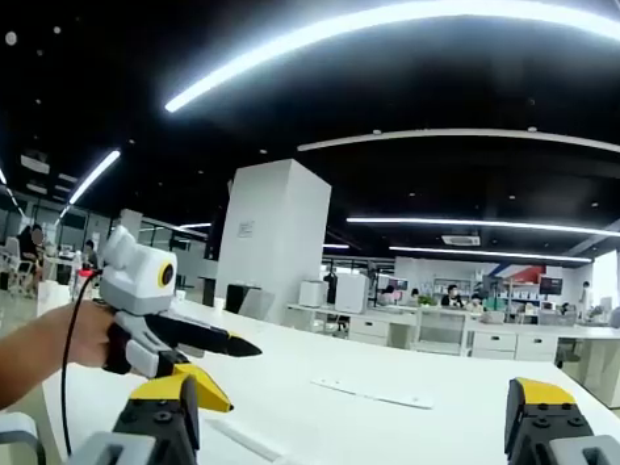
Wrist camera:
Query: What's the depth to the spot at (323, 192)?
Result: Somewhere near 4.20 m.
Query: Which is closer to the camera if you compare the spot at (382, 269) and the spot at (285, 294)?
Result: The spot at (285, 294) is closest.
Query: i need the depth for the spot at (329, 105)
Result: The spot at (329, 105) sits about 2.65 m away.
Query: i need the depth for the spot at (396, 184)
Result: Roughly 4.02 m.
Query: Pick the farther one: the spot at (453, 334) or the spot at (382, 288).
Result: The spot at (382, 288) is more distant.
